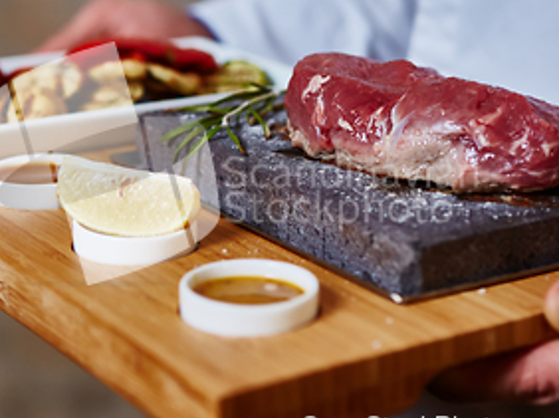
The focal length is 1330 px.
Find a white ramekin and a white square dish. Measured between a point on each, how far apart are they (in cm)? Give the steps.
White ramekin: pixel (248, 313), depth ≈ 47.7 cm
White square dish: pixel (36, 129), depth ≈ 66.8 cm
Difference in the image plane ≈ 12.5 cm
Depth difference = 66.8 − 47.7 = 19.1 cm
Total distance = √(difference in the image plane² + depth difference²) = √(12.5² + 19.1²) = 22.8 cm
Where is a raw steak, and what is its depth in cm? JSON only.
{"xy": [433, 125], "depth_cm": 56.2}
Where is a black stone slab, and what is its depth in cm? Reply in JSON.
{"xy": [409, 212], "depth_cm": 53.6}
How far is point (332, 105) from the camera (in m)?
0.590
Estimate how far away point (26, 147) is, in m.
0.669
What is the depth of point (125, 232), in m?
0.546
